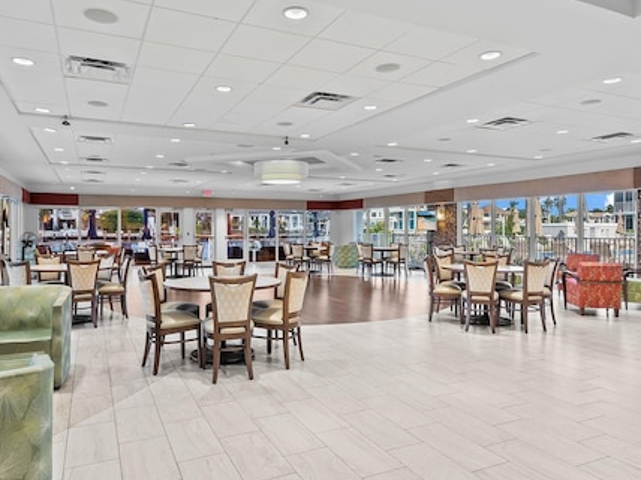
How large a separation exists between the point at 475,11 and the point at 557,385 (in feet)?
10.5

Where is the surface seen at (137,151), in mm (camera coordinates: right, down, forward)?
(-3359, -1615, 9017)

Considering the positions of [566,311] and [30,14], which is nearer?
[30,14]

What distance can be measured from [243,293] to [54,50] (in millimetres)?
2579

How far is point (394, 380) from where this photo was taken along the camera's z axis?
459 centimetres

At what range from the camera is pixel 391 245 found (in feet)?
59.1

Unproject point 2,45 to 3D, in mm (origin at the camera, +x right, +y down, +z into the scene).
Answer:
(-2529, -1546, 3842)

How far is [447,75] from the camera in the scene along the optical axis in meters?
4.78

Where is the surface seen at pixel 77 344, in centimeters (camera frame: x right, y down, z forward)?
(-283, 122, 574)

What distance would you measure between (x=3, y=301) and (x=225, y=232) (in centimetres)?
1449

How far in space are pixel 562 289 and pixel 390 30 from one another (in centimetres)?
794

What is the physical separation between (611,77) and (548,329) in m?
3.65

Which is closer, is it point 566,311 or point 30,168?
point 566,311

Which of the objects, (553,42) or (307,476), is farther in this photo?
(553,42)

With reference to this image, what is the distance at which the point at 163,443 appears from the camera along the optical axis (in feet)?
10.4

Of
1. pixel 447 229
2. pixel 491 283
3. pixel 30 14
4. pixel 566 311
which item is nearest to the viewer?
pixel 30 14

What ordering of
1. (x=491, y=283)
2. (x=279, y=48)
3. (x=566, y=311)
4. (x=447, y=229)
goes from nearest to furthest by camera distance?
(x=279, y=48)
(x=491, y=283)
(x=566, y=311)
(x=447, y=229)

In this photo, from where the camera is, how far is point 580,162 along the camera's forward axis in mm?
10799

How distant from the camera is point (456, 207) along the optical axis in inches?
580

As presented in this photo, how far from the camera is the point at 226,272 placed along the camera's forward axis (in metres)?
7.35

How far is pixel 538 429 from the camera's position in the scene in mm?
3526

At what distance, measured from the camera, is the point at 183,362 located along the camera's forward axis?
5051 mm

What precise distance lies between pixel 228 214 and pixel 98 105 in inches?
519
